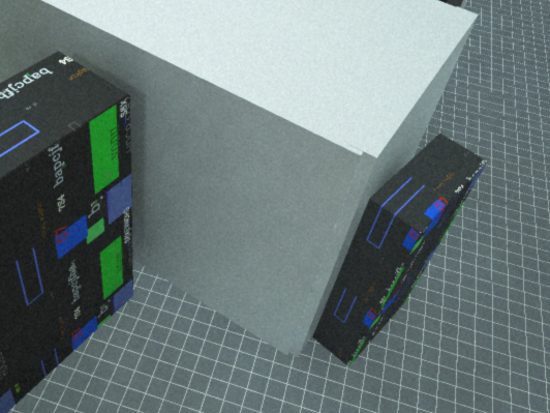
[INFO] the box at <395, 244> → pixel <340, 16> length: 16 cm
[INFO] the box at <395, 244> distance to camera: 41 cm
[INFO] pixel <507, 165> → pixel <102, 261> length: 48 cm
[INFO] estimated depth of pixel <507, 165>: 72 cm
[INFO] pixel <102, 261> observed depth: 45 cm
